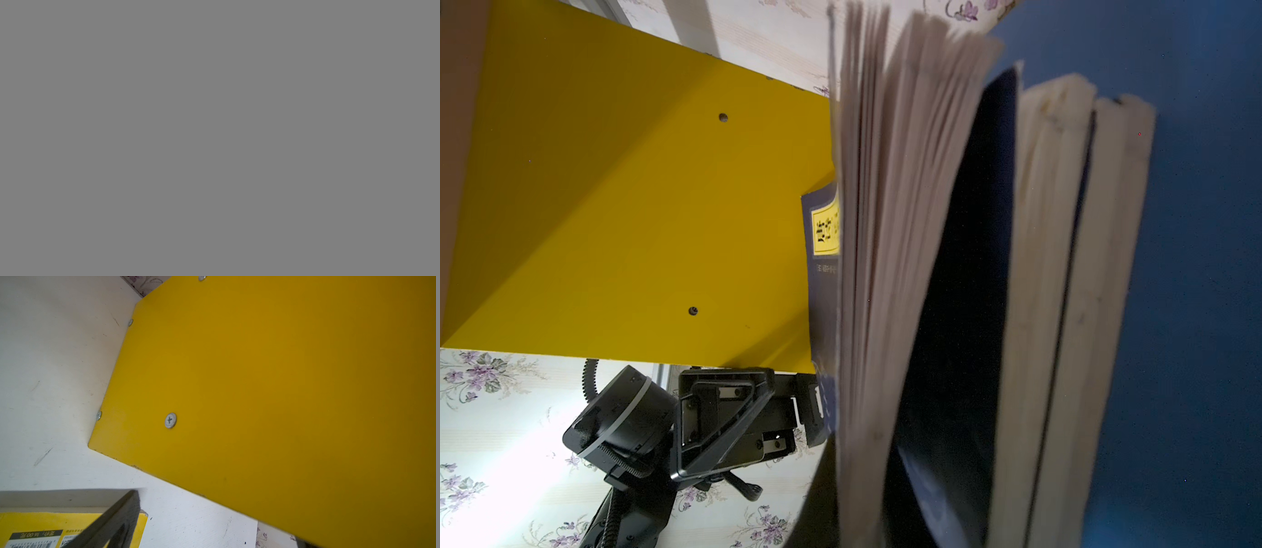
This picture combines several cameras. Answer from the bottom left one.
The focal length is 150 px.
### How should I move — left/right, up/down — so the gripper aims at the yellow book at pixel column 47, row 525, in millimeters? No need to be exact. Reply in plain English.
The horizontal and vertical correction to target the yellow book at pixel column 47, row 525 is 159 mm to the left and 70 mm down.

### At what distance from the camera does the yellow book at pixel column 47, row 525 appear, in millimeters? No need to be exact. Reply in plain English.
From the lens, the yellow book at pixel column 47, row 525 is about 146 mm away.

